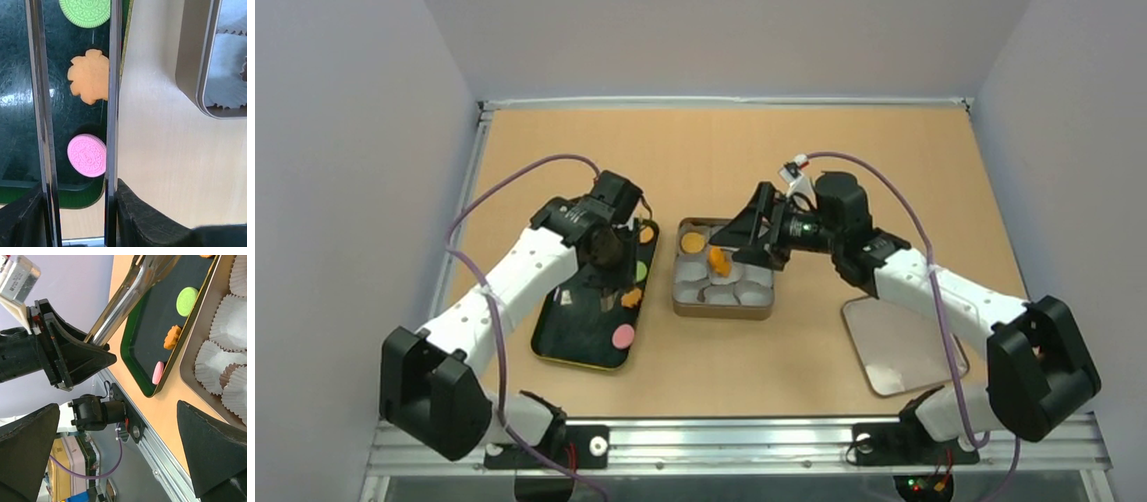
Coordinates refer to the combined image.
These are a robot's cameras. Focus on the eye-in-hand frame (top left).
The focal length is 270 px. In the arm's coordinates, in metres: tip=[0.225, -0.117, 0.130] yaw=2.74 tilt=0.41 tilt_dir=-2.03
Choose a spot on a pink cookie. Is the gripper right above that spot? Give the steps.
Pink cookie: pixel (88, 154)
Spot straight below the gripper: (83, 114)
Gap right in the image ≈ 0.003 m
Gap up in the image ≈ -0.036 m
Image right, in the arm's axes = (cos(yaw), sin(yaw)) = (cos(2.74), sin(2.74)) = (-0.920, 0.391)
Image up, in the arm's axes = (-sin(yaw), cos(yaw)) = (-0.391, -0.920)
Move = gap right × image right + gap up × image up = 0.003 × (-0.920, 0.391) + (-0.036) × (-0.391, -0.920) = (0.011, 0.034) m
Target = tip + move = (0.225, -0.117) + (0.011, 0.034) = (0.236, -0.083) m
Length of the move = √(0.011² + 0.034²) = 0.036 m
Lined up (within 0.02 m)? 0.036 ≥ 0.02, so no
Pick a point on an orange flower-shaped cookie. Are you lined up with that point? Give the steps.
Orange flower-shaped cookie: pixel (89, 75)
Spot straight below the gripper: (83, 114)
Gap right in the image ≈ 0.006 m
Gap up in the image ≈ 0.040 m
Image right, in the arm's axes = (cos(yaw), sin(yaw)) = (cos(2.74), sin(2.74)) = (-0.920, 0.391)
Image up, in the arm's axes = (-sin(yaw), cos(yaw)) = (-0.391, -0.920)
Move = gap right × image right + gap up × image up = 0.006 × (-0.920, 0.391) + 0.040 × (-0.391, -0.920) = (-0.021, -0.034) m
Target = tip + move = (0.225, -0.117) + (-0.021, -0.034) = (0.204, -0.151) m
Length of the move = √((-0.021)² + (-0.034)²) = 0.040 m
Lined up (within 0.02 m)? 0.040 ≥ 0.02, so no
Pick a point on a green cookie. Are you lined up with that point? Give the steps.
Green cookie: pixel (88, 4)
Spot straight below the gripper: (83, 114)
Gap right in the image ≈ 0.005 m
Gap up in the image ≈ 0.090 m
Image right, in the arm's axes = (cos(yaw), sin(yaw)) = (cos(2.74), sin(2.74)) = (-0.920, 0.391)
Image up, in the arm's axes = (-sin(yaw), cos(yaw)) = (-0.391, -0.920)
Move = gap right × image right + gap up × image up = 0.005 × (-0.920, 0.391) + 0.090 × (-0.391, -0.920) = (-0.040, -0.081) m
Target = tip + move = (0.225, -0.117) + (-0.040, -0.081) = (0.185, -0.198) m
Length of the move = √((-0.040)² + (-0.081)²) = 0.090 m
Lined up (within 0.02 m)? 0.090 ≥ 0.02, so no
